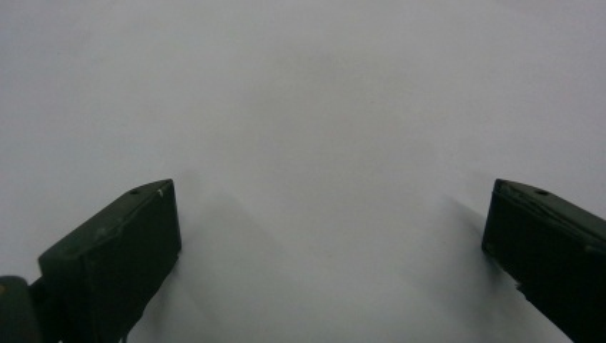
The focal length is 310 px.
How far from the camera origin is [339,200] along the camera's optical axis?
10.3 centimetres

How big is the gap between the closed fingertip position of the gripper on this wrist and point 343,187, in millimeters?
9

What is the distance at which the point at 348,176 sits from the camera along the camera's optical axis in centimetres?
10.7

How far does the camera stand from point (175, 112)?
0.390ft

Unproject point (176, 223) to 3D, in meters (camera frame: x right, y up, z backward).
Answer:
(-0.037, -0.016, -0.091)

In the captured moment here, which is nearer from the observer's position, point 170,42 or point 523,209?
point 523,209

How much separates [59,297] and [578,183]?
5.77 inches

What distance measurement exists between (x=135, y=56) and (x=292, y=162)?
8.5cm

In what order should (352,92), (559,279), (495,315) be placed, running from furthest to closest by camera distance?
(352,92) > (495,315) > (559,279)

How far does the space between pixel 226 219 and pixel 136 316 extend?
3.9 cm

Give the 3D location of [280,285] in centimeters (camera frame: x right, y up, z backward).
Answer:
(-0.6, -3.4, -9.2)

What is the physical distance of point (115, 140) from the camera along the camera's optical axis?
0.11m

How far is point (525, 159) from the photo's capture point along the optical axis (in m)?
0.11

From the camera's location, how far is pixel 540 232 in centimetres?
6.6

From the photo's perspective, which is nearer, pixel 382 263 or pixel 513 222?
pixel 513 222

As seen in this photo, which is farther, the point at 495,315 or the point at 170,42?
the point at 170,42

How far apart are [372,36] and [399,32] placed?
1.2cm

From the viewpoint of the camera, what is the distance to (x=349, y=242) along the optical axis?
0.10 metres

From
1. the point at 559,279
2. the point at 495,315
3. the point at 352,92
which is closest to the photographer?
the point at 559,279

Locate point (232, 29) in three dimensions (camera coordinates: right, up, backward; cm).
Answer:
(-3.1, 6.3, -13.7)

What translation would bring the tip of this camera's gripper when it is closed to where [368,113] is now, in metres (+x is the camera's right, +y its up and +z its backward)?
(0.016, 0.028, -0.005)

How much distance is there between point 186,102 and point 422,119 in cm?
9.0

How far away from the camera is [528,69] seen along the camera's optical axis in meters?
0.13

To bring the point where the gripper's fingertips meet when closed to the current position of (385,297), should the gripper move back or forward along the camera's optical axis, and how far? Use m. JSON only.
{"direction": "back", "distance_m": 0.022}

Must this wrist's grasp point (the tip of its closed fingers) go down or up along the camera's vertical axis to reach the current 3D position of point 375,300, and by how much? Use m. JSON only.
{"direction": "down", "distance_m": 0.031}

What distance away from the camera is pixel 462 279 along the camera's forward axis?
9.2cm

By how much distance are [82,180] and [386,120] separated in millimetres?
110
